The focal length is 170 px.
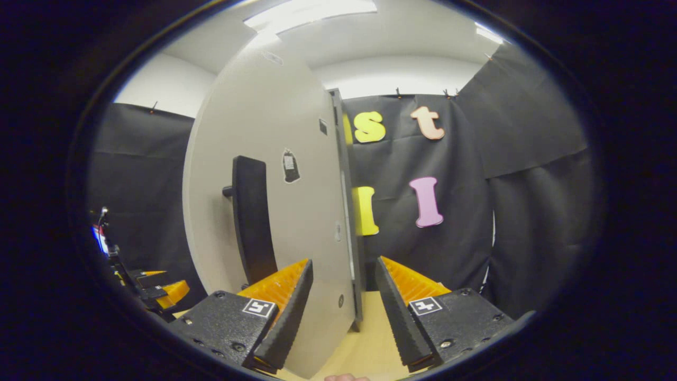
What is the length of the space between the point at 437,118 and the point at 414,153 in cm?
44.6

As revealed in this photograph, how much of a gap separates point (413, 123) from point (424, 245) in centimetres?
105.4

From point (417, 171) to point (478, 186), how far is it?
1.698 feet

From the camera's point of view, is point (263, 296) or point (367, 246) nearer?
point (263, 296)

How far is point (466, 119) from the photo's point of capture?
3.180ft

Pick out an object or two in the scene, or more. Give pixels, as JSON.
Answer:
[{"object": "dark vertical handle", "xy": [253, 222]}, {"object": "door", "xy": [285, 201]}]

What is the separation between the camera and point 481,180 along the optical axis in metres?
0.94

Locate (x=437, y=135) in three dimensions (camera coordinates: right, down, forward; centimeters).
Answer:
(76.2, -51.6, 107.8)

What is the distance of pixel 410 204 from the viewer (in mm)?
1087

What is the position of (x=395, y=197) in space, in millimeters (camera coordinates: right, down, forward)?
(386, 26, 1122)

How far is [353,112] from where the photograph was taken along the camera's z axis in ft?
4.12

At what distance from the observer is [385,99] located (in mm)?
1197

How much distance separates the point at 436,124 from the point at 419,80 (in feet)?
1.87

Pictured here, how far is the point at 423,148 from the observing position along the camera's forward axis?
110.6 cm

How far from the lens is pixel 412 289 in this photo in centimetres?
8.6

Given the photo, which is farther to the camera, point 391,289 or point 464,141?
point 464,141

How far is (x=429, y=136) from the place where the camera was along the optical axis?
1098 millimetres
